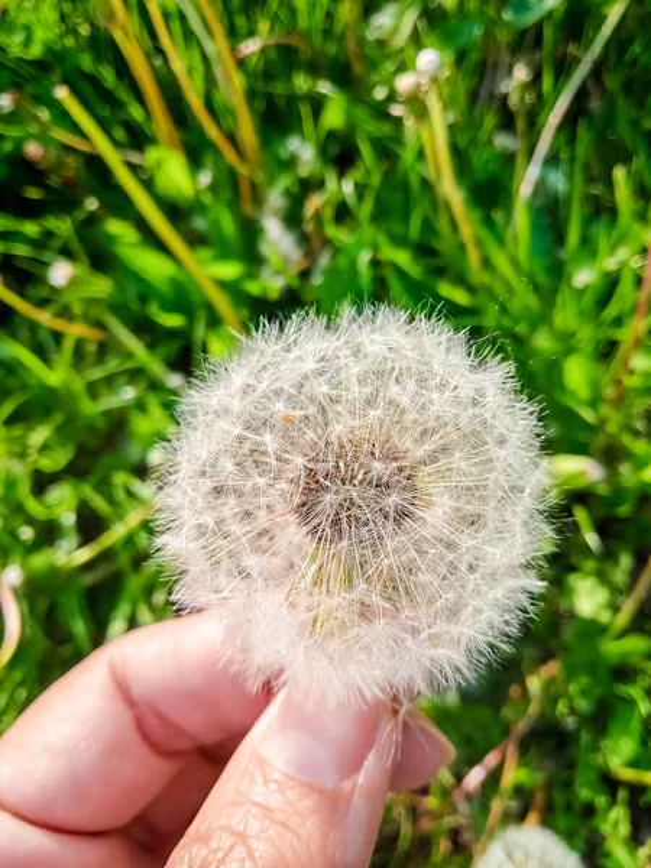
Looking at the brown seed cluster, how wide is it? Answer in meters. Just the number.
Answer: 0.014
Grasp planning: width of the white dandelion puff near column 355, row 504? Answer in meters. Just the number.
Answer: 0.046
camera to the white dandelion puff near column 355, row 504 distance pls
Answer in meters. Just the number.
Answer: 0.150
